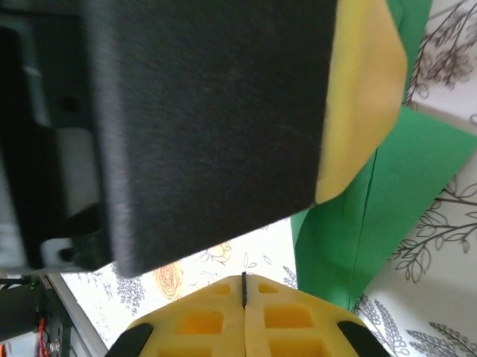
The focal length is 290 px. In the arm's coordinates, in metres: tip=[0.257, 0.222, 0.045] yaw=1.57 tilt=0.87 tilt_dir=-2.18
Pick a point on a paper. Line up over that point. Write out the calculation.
Paper: at (373, 193)
Going straight down, the gripper lands at: (294, 269)
Gap right in the picture ≈ 0.030 m
Gap up in the picture ≈ 0.030 m
Picture right, in the arm's axes = (cos(yaw), sin(yaw)) = (cos(1.57), sin(1.57)) = (0.001, 1.000)
Picture up, in the arm's axes = (-sin(yaw), cos(yaw)) = (-1.000, 0.001)
Move = gap right × picture right + gap up × picture up = 0.030 × (0.001, 1.000) + 0.030 × (-1.000, 0.001) = (-0.030, 0.030) m
Goal = tip + move = (0.257, 0.222) + (-0.030, 0.030) = (0.227, 0.252) m
Length of the move = √((-0.030)² + 0.030²) = 0.042 m
Lined up before the move (within 0.02 m)? 0.042 ≥ 0.02, so no
